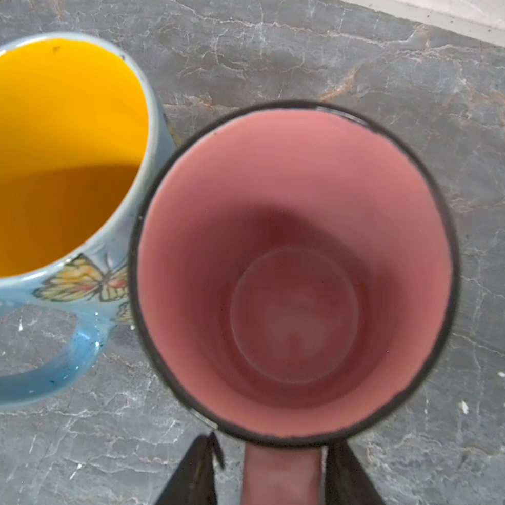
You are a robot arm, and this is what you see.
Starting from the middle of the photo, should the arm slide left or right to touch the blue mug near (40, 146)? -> left
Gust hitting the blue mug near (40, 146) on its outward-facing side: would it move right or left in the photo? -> right
